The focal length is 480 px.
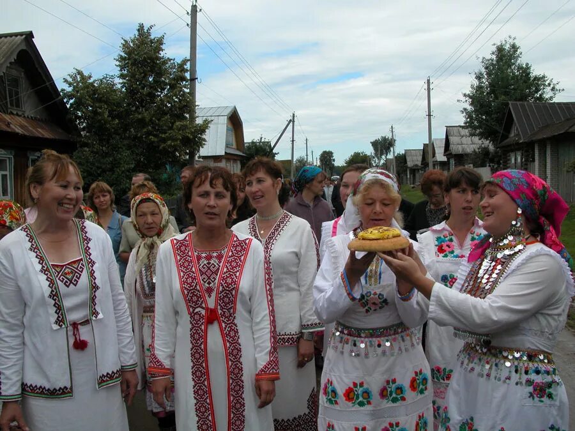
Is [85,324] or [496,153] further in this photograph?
[496,153]

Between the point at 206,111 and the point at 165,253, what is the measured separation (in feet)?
130

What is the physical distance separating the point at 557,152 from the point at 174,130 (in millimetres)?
19972

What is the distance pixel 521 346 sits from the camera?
2.31m

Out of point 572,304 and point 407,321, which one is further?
point 572,304

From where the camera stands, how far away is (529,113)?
2942cm

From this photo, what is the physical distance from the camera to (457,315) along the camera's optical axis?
2266mm

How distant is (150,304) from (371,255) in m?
2.17

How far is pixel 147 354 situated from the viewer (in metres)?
3.92

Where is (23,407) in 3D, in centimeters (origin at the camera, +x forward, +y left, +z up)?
(256, 139, -101)

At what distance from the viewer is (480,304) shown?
2242 mm

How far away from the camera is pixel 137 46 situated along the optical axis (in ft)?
64.7

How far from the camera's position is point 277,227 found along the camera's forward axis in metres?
3.57

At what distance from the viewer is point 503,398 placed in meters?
2.28

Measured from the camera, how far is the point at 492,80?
113ft

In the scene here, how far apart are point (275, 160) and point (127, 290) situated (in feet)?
5.34

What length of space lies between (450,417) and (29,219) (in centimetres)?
328

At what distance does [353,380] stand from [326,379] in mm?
166

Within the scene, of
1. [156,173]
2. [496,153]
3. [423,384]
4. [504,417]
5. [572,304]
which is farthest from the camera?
[496,153]

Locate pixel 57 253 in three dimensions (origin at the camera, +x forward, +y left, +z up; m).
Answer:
(2.64, 1.26, -0.21)

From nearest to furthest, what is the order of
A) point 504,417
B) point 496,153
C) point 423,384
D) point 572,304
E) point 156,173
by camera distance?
1. point 504,417
2. point 423,384
3. point 572,304
4. point 156,173
5. point 496,153

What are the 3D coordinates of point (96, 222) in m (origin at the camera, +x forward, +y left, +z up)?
(5.36, 2.11, -0.08)

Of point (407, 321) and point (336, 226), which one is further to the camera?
point (336, 226)
